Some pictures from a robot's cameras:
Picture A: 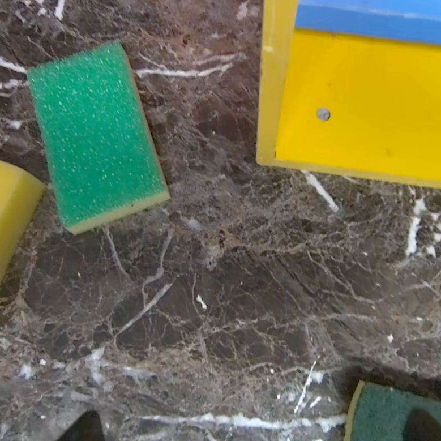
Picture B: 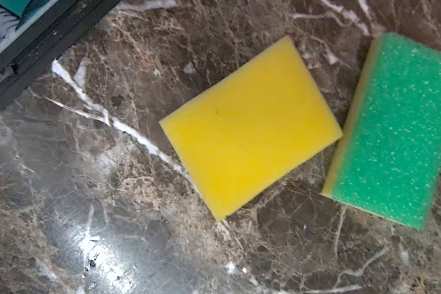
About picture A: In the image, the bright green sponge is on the left.
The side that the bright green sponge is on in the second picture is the right.
